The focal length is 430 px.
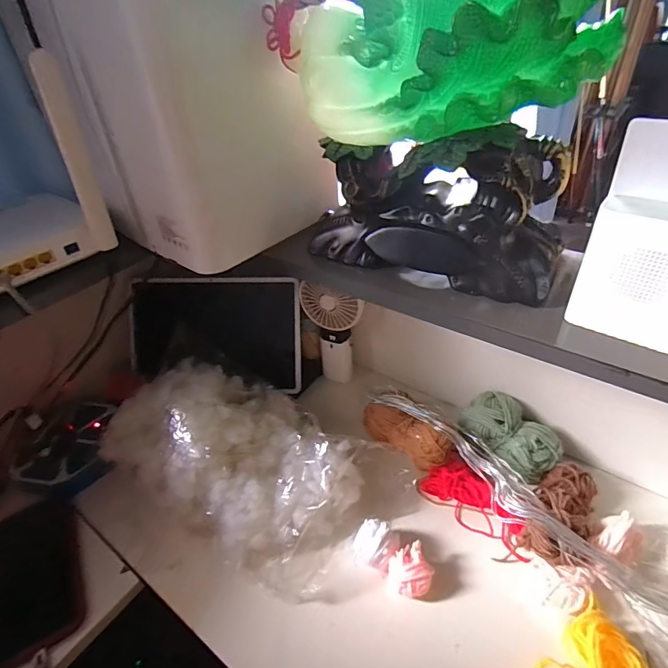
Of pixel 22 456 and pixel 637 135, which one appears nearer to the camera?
pixel 637 135

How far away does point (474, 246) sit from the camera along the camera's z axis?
0.34 meters

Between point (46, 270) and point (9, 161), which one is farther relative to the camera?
point (9, 161)

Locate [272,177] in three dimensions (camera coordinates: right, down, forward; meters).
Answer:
(-0.059, -0.151, 0.409)

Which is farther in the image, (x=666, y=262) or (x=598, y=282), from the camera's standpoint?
(x=598, y=282)

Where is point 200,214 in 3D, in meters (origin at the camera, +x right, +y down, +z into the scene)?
(-0.120, -0.107, 0.382)

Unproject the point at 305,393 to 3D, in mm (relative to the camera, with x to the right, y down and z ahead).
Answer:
(-42, 88, 630)

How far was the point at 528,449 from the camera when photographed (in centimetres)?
46.5

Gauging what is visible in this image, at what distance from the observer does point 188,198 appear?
1.229ft

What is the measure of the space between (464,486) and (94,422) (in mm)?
480

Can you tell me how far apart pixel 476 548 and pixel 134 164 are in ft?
1.66

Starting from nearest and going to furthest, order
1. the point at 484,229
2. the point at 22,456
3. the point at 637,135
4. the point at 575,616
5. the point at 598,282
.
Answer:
1. the point at 637,135
2. the point at 598,282
3. the point at 484,229
4. the point at 575,616
5. the point at 22,456

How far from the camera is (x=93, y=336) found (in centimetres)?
49.5

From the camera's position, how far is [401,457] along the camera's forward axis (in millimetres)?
486

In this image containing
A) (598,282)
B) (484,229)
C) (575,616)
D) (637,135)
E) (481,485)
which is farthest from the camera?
(481,485)

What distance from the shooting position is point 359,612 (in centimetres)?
40.2

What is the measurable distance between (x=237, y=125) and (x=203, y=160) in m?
0.04

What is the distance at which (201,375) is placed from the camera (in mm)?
481

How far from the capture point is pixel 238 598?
0.40 metres

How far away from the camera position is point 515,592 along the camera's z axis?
1.313 feet

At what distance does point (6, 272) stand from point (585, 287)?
48.6cm

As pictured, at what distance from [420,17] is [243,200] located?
0.21m

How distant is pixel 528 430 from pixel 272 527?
30.1 centimetres
